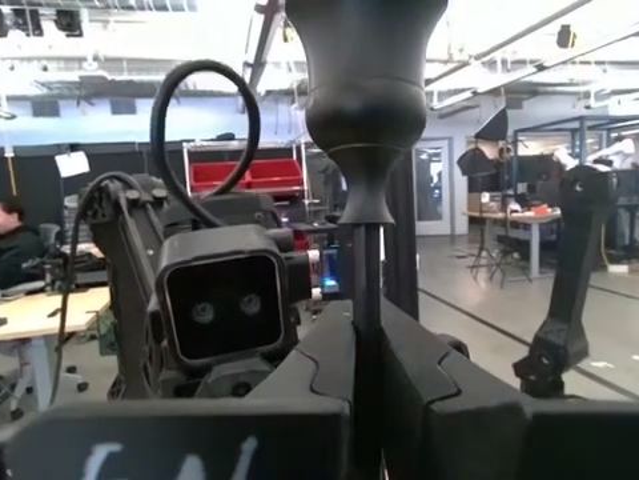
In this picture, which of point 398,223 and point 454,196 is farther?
point 454,196

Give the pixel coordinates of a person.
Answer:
(7, 247)

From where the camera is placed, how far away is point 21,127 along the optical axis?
171.59 inches

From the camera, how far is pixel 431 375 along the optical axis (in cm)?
6.6

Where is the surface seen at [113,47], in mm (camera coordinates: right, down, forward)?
(-1949, -1822, 4079)

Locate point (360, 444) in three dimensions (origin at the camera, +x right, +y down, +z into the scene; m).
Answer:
(0.008, 0.040, 0.083)

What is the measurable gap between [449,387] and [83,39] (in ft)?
16.051

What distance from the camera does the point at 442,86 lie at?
5.070 meters

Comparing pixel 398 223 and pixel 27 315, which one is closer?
pixel 398 223

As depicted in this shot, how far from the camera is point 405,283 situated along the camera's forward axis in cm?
57.6

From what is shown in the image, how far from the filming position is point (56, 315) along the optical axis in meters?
1.778

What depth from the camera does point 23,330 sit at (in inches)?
62.63

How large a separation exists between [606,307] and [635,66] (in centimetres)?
323.7

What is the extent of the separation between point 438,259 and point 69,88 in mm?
4404

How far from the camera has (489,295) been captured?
14.144 ft

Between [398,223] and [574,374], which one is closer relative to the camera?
[398,223]

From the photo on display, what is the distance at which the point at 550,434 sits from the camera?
0.114ft

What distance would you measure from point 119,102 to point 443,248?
13.063 ft
